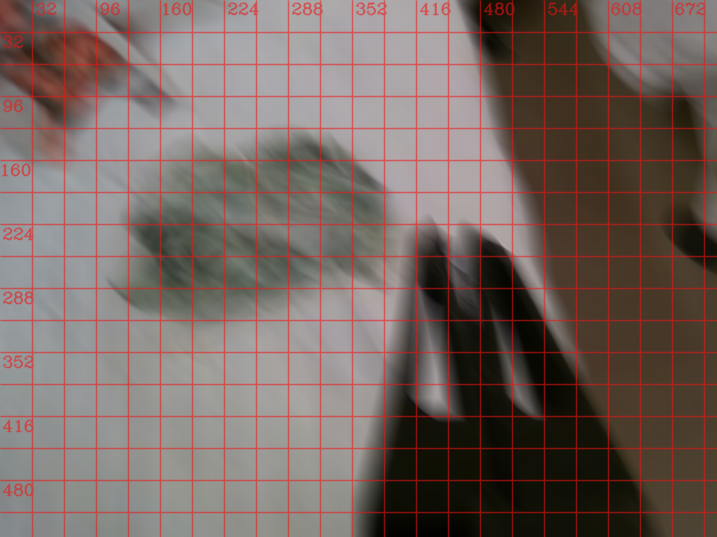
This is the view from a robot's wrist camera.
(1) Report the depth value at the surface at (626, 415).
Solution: 1081 mm
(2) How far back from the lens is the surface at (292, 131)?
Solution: 865 mm
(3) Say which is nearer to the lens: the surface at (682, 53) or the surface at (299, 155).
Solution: the surface at (299, 155)
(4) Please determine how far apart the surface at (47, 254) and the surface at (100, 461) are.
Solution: 355 mm
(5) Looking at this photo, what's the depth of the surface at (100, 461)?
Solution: 715 mm
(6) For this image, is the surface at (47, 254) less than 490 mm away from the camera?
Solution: no
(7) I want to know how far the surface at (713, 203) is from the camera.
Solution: 779 mm
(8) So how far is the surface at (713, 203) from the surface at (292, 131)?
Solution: 691 mm
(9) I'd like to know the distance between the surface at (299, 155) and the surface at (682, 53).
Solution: 717 mm
